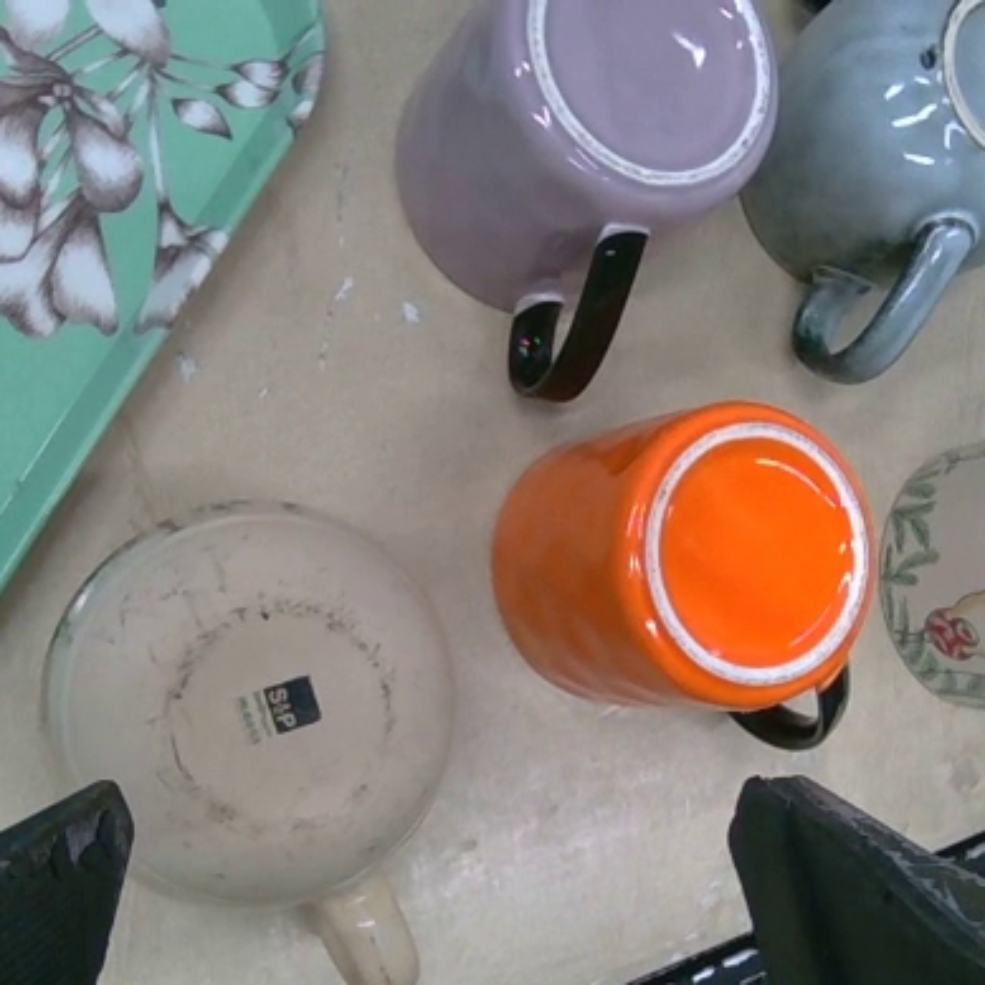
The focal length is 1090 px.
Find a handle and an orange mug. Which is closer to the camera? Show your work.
Handle: at (849, 365), depth: about 34.9 cm
Orange mug: at (679, 568), depth: about 28.0 cm
Compare the depths: 28.0 < 34.9
Answer: orange mug
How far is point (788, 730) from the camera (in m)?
0.35
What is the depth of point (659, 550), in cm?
27.8
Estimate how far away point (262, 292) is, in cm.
32.4
